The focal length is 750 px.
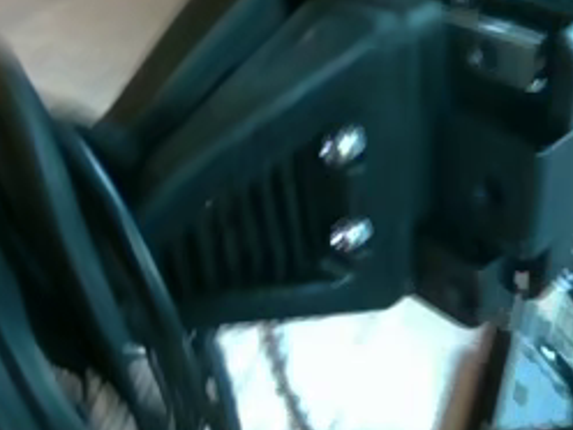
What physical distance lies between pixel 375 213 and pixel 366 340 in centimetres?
27.5

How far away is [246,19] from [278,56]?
0.049 feet

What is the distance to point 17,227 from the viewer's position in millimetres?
125

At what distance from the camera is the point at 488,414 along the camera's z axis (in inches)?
17.21

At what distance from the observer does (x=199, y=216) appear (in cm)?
13.6

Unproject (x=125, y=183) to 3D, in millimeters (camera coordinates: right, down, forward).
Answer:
(-27, -5, 134)

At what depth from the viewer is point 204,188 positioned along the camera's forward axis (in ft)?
0.436

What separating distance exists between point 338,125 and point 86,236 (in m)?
0.047

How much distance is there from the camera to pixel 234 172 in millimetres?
133

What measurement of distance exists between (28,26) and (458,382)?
308mm

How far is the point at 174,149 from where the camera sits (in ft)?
0.436

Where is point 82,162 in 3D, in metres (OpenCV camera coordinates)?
(-0.033, -0.008, 0.126)

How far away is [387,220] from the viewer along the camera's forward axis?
14.9 centimetres

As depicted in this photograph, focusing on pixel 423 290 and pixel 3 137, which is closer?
pixel 3 137

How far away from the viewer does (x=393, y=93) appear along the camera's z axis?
5.33 inches

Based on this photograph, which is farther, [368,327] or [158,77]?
[368,327]

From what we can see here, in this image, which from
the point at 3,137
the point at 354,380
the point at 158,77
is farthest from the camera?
the point at 354,380

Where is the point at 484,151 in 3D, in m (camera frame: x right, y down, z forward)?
(0.038, -0.012, 0.142)

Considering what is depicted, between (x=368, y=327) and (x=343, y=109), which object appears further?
(x=368, y=327)

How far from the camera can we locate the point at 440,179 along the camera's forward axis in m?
0.151

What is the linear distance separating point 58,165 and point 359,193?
0.176 feet

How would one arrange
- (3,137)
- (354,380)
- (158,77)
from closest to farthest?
(3,137) → (158,77) → (354,380)
